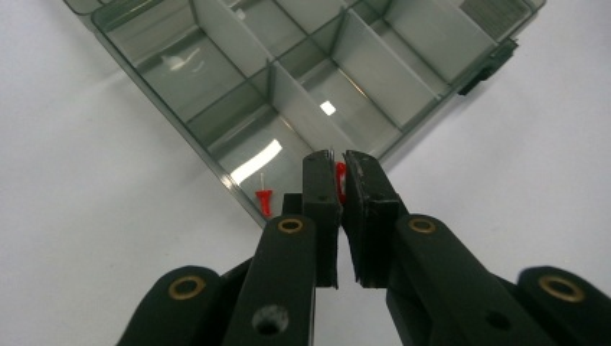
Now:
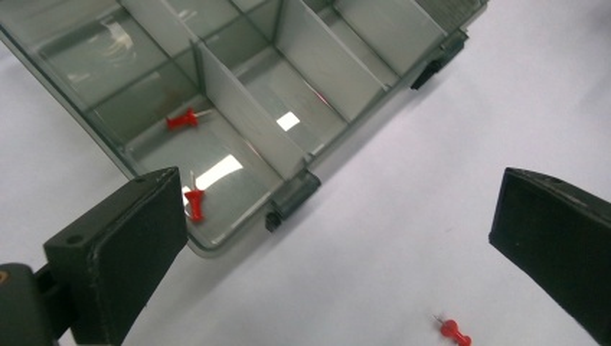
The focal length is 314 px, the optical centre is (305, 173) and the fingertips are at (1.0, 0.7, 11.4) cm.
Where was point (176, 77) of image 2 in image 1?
[249, 91]
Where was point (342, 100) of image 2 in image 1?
[393, 106]
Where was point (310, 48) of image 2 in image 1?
[367, 61]
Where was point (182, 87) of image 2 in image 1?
[252, 99]
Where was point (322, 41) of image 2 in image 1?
[379, 55]
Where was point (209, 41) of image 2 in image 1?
[282, 59]
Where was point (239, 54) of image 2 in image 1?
[300, 66]
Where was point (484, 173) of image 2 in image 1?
[531, 175]
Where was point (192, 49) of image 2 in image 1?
[267, 68]
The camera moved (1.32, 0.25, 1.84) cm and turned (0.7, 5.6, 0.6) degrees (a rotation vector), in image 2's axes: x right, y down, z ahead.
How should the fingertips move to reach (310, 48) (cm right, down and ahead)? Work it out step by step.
Match in image 1: (367, 61)
Lens distortion: small
With the camera's turn undone = (367, 61) rotated by (-0.7, -5.6, -0.6) degrees = (334, 66)
Disparity in x = 334 - 310 = 24 px
Pixels from centre = 334 - 305 = 29 px
Depth = (focal length · move right - pixels from centre · move ahead) / disparity = (314 · 1.32 - 29 · 1.84) / 24 = (414.48 - 53.36) / 24 = 361.12 / 24 = 15.0 cm
Right of the camera = (x - centre x) · depth / focal length = (310 - 305) · 15.0 / 314 = 0.2 cm
Down from the camera = (y - centre y) · depth / focal length = (48 - 173) · 15.0 / 314 = -6.0 cm
Offset = (right, down, depth) - fingertips = (0.2, -6.0, 15.0) - (1.0, 0.7, 11.4) = (-0.8, -6.7, 3.6) cm
Between the fingers? no
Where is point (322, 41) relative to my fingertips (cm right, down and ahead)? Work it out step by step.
Match in image 1: (379, 55)
Lens distortion: small
With the camera's turn undone = (379, 55) rotated by (-0.7, -5.6, -0.6) degrees = (346, 61)
Disparity in x = 346 - 322 = 24 px
Pixels from centre = 346 - 305 = 41 px
Depth = (focal length · move right - pixels from centre · move ahead) / disparity = (314 · 1.32 - 41 · 1.84) / 24 = (414.48 - 75.44) / 24 = 339.04 / 24 = 14.1 cm
Right of the camera = (x - centre x) · depth / focal length = (322 - 305) · 14.1 / 314 = 0.8 cm
Down from the camera = (y - centre y) · depth / focal length = (41 - 173) · 14.1 / 314 = -5.9 cm
Offset = (right, down, depth) - fingertips = (0.8, -5.9, 14.1) - (1.0, 0.7, 11.4) = (-0.2, -6.6, 2.7) cm
Between the fingers? no
